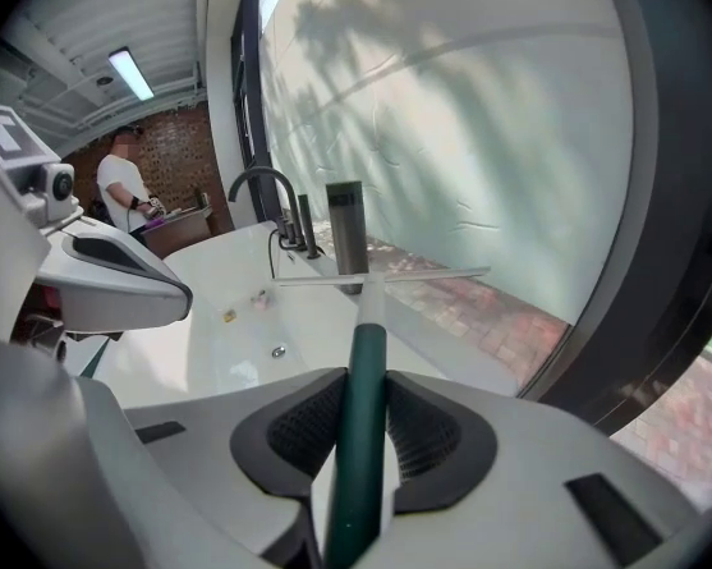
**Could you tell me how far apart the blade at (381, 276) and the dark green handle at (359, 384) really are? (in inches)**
3.7 in

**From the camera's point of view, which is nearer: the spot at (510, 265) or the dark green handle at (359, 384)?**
the dark green handle at (359, 384)

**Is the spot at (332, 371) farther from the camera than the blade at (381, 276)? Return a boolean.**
false

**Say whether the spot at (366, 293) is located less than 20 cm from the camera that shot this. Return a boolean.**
true

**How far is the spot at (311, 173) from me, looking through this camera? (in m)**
0.718 m

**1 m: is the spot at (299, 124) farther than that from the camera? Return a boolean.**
false

